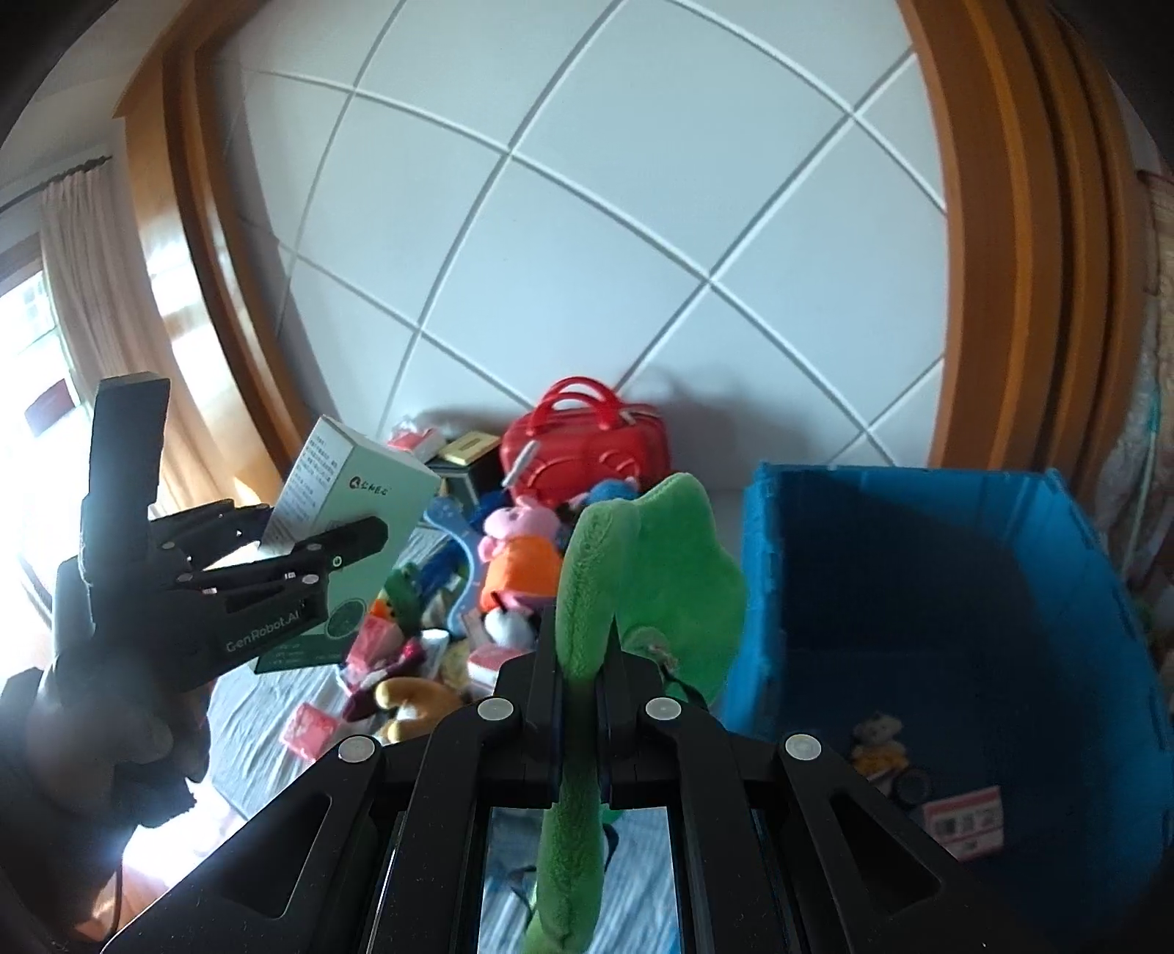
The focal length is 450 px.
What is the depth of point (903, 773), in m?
0.360
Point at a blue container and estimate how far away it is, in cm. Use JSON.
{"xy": [902, 588], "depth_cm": 46.1}
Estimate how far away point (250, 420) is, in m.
0.982
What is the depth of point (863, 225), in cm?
53.8
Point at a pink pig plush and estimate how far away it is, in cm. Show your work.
Position in the image: (527, 518)
Edge pixels: (483, 536), (555, 513)
Size in pixels = sqrt((555 - 483)^2 + (536 - 513)^2) = 76 px
Physical size: about 11.7 cm
Depth = focal length * physical size / size in pixels = 450 * 11.7 / 76 = 69.3 cm
